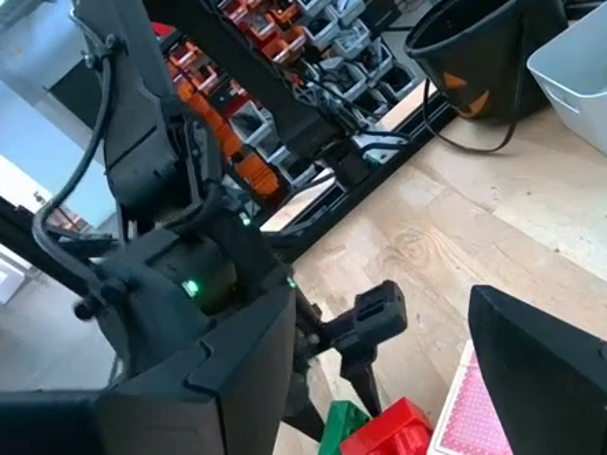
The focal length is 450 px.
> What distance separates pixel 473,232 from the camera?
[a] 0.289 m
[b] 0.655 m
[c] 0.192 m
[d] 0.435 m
[d] 0.435 m
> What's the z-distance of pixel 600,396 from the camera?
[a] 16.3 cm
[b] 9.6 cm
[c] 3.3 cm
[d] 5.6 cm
[d] 5.6 cm
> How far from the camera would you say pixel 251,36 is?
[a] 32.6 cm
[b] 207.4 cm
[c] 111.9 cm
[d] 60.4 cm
[b] 207.4 cm
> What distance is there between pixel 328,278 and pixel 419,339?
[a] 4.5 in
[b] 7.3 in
[b] 7.3 in
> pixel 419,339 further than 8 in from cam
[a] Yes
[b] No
[a] Yes
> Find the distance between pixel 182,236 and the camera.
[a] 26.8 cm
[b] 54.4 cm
[a] 26.8 cm
